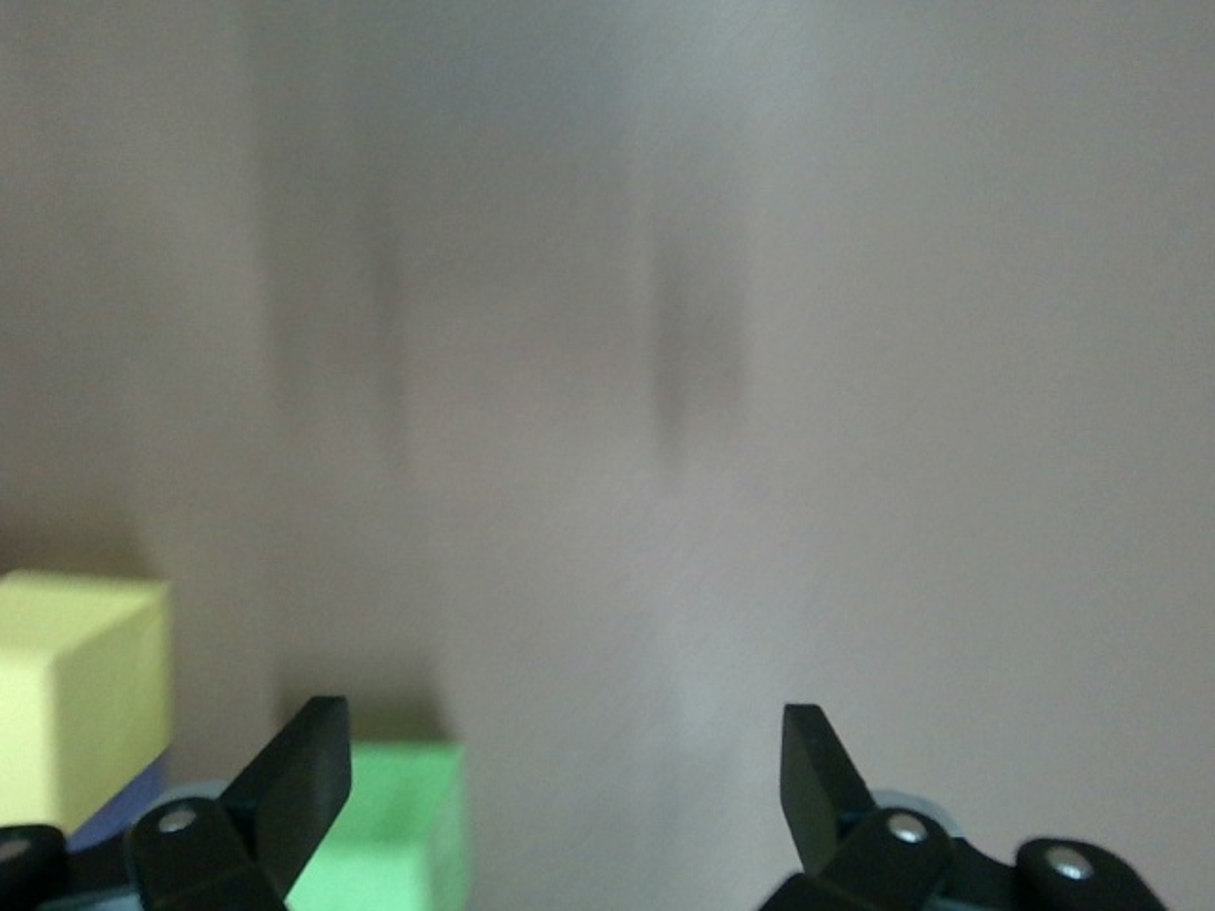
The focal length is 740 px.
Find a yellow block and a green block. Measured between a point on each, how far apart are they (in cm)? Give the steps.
Yellow block: pixel (86, 687), depth ≈ 23.1 cm
Green block: pixel (393, 853), depth ≈ 21.8 cm
Offset in the image plane ≈ 11.1 cm
Depth offset = 23.1 - 21.8 = 1.3 cm
Total distance = √(offset in the image plane² + depth offset²) = √(11.1² + 1.3²) = 11.2 cm
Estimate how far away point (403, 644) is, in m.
0.27
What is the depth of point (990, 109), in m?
0.24
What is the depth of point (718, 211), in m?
0.25
